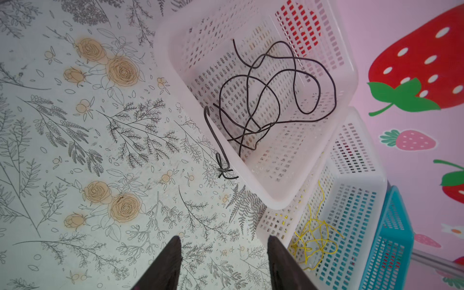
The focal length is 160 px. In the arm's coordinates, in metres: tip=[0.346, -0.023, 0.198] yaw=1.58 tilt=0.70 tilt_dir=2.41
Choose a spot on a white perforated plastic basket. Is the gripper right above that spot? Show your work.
White perforated plastic basket: pixel (195, 56)
Going straight down, the gripper lands at: (164, 190)
Gap right in the image ≈ 0.036 m
Gap up in the image ≈ 0.193 m
Image right, in the arm's axes = (cos(yaw), sin(yaw)) = (cos(1.58), sin(1.58)) = (-0.009, 1.000)
Image up, in the arm's axes = (-sin(yaw), cos(yaw)) = (-1.000, -0.009)
Move = gap right × image right + gap up × image up = 0.036 × (-0.009, 1.000) + 0.193 × (-1.000, -0.009) = (-0.193, 0.034) m
New position = tip + move = (0.346, -0.023) + (-0.193, 0.034) = (0.153, 0.011) m
Distance to move = √((-0.193)² + 0.034²) = 0.196 m
Lined up (within 0.02 m)? 0.196 ≥ 0.02, so no
